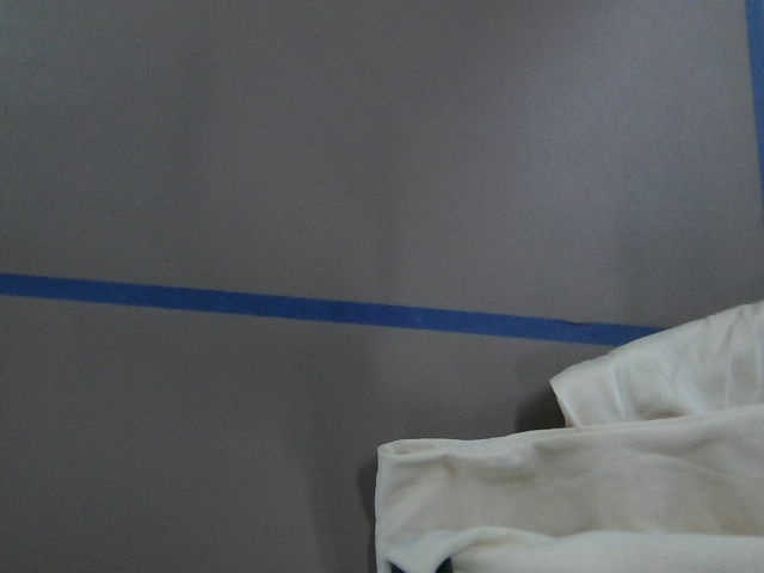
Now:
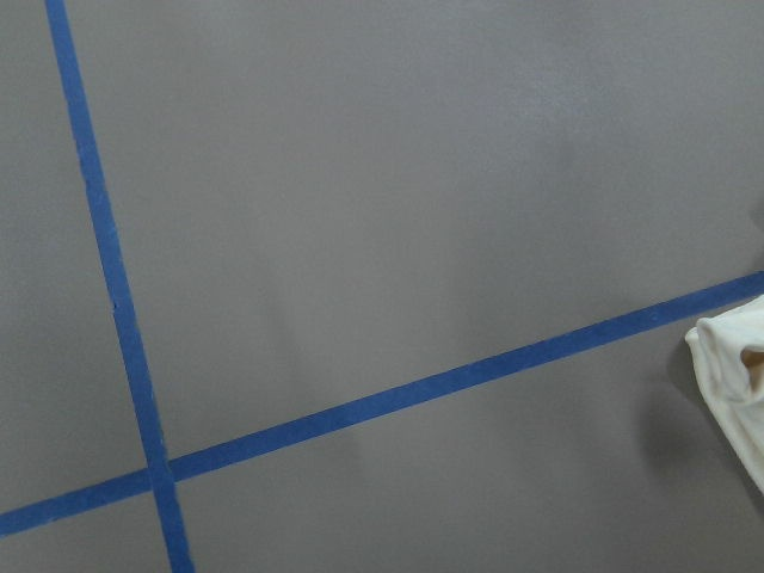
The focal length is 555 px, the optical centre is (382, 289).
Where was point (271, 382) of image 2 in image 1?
[51, 238]
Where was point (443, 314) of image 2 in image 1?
[229, 240]
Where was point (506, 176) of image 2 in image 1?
[348, 139]
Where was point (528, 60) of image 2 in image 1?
[419, 43]
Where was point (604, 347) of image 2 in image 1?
[360, 328]
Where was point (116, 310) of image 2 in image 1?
out of view
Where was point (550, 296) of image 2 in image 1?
[334, 263]
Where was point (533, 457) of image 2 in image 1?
[246, 399]
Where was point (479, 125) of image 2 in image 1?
[345, 85]
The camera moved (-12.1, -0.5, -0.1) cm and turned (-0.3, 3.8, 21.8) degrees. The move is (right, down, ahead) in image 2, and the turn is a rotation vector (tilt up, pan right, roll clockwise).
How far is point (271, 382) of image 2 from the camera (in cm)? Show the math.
Same point in image 1: (51, 238)
Lens distortion: small
With the camera's turn undone = (51, 238) rotated by (0.3, -3.8, -21.8) degrees = (4, 372)
Parallax in x = 4 - 271 = -267 px
Pixels from centre = 4 - 382 = -378 px
Depth = (focal length · move right - pixels from centre · move ahead) / parallax = (555 · (-12.1) - (-378) · (-0.1)) / (-267) = (-6715.5 - 37.8) / (-267) = -6753.3 / (-267) = 25.3 cm
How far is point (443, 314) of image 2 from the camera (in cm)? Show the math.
Same point in image 1: (229, 240)
Lens distortion: small
With the camera's turn undone = (229, 240) rotated by (0.3, -3.8, -21.8) degrees = (181, 305)
Parallax in x = 181 - 443 = -262 px
Pixels from centre = 181 - 382 = -201 px
Depth = (focal length · move right - pixels from centre · move ahead) / parallax = (555 · (-12.1) - (-201) · (-0.1)) / (-262) = (-6715.5 - 20.1) / (-262) = -6735.6 / (-262) = 25.7 cm
